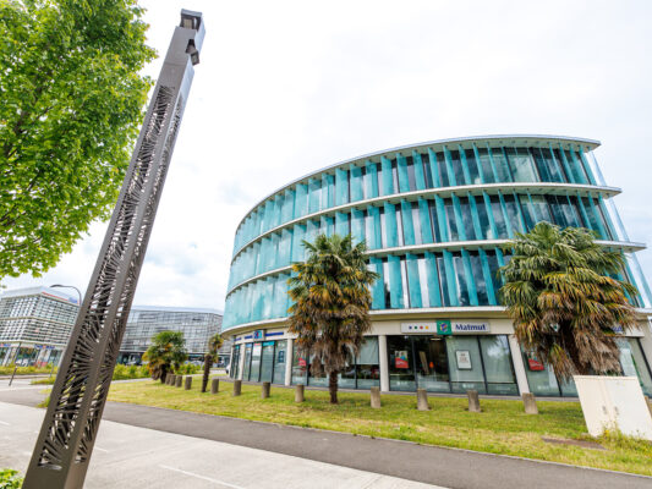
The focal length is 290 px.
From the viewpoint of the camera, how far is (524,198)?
22.1 meters

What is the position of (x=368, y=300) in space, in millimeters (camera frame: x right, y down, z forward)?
(2389, 3089, 15907)

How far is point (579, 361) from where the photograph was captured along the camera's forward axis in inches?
475

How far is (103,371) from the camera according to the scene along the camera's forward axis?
12.5 ft

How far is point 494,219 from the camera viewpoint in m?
21.8

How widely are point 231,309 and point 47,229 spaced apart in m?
29.3

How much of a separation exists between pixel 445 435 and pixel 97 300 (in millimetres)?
10925

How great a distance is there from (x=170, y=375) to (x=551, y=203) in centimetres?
3505

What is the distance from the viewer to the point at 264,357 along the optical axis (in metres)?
27.5

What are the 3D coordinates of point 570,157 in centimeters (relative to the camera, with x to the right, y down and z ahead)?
(2013, -719, 2352)

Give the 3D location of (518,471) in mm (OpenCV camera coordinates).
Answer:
(4645, 5482, 6916)

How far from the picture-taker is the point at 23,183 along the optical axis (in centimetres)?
598

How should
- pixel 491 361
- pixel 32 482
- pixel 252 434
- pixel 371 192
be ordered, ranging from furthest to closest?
pixel 371 192, pixel 491 361, pixel 252 434, pixel 32 482

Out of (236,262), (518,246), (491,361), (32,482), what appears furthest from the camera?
(236,262)

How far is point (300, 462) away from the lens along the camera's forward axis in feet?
24.3

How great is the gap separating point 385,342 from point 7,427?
19.4 meters

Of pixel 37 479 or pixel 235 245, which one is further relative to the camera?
pixel 235 245

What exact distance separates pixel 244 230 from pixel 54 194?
3182 cm

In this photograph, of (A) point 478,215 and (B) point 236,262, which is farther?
(B) point 236,262

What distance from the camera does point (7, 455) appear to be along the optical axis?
7.12 metres

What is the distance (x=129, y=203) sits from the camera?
4404mm

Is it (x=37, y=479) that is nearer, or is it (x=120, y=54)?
(x=37, y=479)

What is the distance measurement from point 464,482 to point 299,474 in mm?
3671
